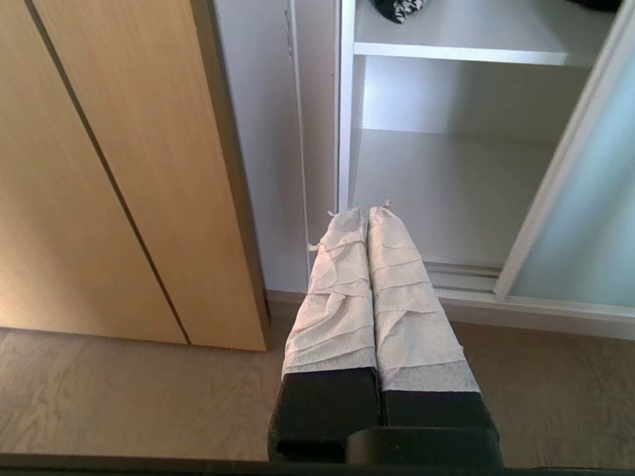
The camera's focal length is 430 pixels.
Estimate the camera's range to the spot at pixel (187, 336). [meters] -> approximately 0.814 meters
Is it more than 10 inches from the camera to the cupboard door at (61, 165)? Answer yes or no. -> yes
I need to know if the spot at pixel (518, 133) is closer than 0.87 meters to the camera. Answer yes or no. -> no
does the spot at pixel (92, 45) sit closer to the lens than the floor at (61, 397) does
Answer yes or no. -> yes
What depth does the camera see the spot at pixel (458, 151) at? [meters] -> approximately 1.210 meters
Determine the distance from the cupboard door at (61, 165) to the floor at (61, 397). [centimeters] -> approximately 50.3 centimeters
